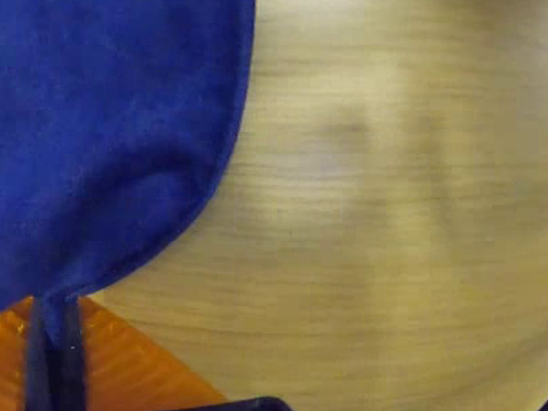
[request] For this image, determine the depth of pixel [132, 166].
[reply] 14.7 centimeters.
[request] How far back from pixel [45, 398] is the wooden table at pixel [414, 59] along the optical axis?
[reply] 6.8 centimeters.
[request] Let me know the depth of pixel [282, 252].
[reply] 15.7 centimeters.
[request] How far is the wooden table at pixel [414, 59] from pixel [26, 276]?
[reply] 17.4 centimeters.
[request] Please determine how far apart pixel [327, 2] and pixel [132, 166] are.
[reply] 9.9 centimeters.
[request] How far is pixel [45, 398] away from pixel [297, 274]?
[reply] 9.6 centimeters.
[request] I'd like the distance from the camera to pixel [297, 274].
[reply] 15.8 centimeters.
